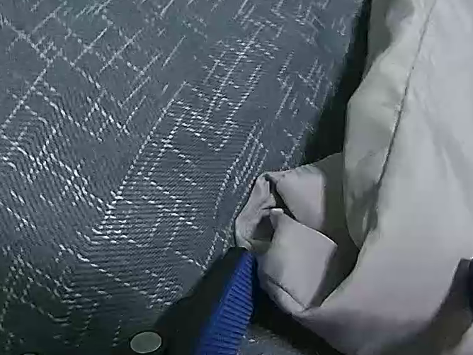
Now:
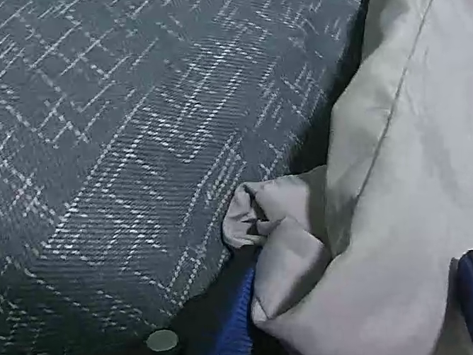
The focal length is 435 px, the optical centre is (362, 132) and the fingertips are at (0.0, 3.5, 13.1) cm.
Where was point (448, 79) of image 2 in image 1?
[451, 77]
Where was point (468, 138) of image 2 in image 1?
[470, 133]
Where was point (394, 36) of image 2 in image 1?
[402, 37]
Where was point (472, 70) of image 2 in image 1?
[472, 68]
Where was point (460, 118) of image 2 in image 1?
[462, 114]
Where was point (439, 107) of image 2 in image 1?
[443, 103]
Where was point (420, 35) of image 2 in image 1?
[425, 35]
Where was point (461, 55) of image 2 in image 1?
[461, 54]
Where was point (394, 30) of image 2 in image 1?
[401, 31]
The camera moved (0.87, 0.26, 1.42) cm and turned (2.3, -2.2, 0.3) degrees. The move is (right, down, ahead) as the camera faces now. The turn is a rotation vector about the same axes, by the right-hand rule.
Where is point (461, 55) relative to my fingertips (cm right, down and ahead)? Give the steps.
In image 1: (461, 54)
Lens distortion: too large to triangulate
Depth ≈ 16.4 cm
Right of the camera = (x - centre x) * depth / focal length = (461 - 362) * 16.4 / 435 = 3.7 cm
Down from the camera = (y - centre y) * depth / focal length = (55 - 132) * 16.4 / 435 = -2.9 cm
Offset = (right, down, depth) - fingertips = (3.7, -2.9, 16.4) - (0.0, 3.5, 13.1) = (3.7, -6.4, 3.3) cm
Between the fingers? no
